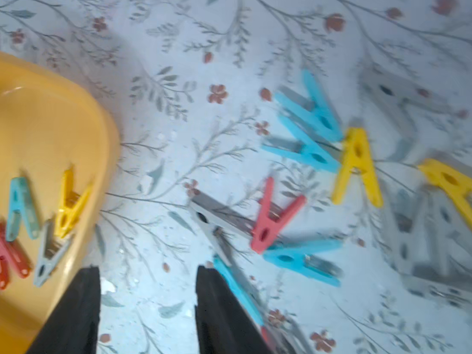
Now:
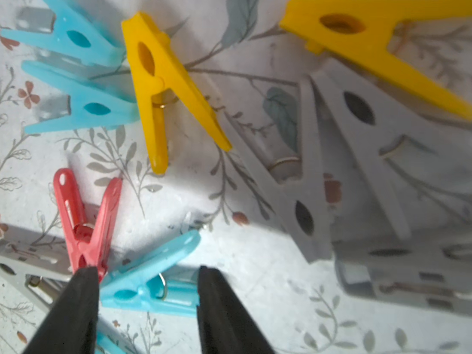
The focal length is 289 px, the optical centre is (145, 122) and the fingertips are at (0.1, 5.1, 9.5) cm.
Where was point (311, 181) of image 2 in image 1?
[414, 237]
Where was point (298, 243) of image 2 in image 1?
[391, 263]
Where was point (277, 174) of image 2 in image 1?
[400, 228]
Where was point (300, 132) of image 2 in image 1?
[417, 214]
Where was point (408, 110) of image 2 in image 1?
[464, 223]
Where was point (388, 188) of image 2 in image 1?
[444, 252]
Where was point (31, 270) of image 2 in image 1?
[222, 224]
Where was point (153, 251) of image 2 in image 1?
[302, 242]
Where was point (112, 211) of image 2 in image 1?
[295, 213]
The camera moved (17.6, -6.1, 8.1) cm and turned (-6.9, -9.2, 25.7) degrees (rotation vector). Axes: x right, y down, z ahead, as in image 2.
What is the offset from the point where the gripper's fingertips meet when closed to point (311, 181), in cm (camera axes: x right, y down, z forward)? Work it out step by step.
Match in image 1: (414, 237)
Lens distortion: small
With the camera's turn undone = (414, 237) rotated by (6.9, 9.2, -25.7) degrees = (532, 58)
Disparity in x = 532 - 311 = 221 px
Pixels from centre = 532 - 145 = 387 px
Depth = (focal length * move right - pixels from centre * move ahead) / disparity = (289 * 17.6 - 387 * 8.1) / 221 = (5086.4 - 3134.7) / 221 = 1951.7 / 221 = 8.8 cm
Right of the camera = (x - centre x) * depth / focal length = (311 - 145) * 8.8 / 289 = 5.1 cm
Down from the camera = (y - centre y) * depth / focal length = (181 - 122) * 8.8 / 289 = 1.8 cm
From the fingertips = (right, down, depth) - fingertips = (5.1, 1.8, 8.8) - (0.1, 5.1, 9.5) = (5.0, -3.3, -0.7) cm
If I closed now, would that point be between the fingertips? no
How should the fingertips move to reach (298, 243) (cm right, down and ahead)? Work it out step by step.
Match in image 1: (391, 263)
Lens distortion: small
With the camera's turn undone = (391, 263) rotated by (6.9, 9.2, -25.7) degrees = (512, 98)
Disparity in x = 512 - 298 = 214 px
Pixels from centre = 512 - 145 = 367 px
Depth = (focal length * move right - pixels from centre * move ahead) / disparity = (289 * 17.6 - 367 * 8.1) / 214 = (5086.4 - 2972.7) / 214 = 2113.7 / 214 = 9.9 cm
Right of the camera ~ 5.2 cm
Down from the camera ~ 3.9 cm
From the fingertips = (right, down, depth) - fingertips = (5.2, 3.9, 9.9) - (0.1, 5.1, 9.5) = (5.1, -1.2, 0.4) cm
If I closed now, would that point be between the fingertips? no
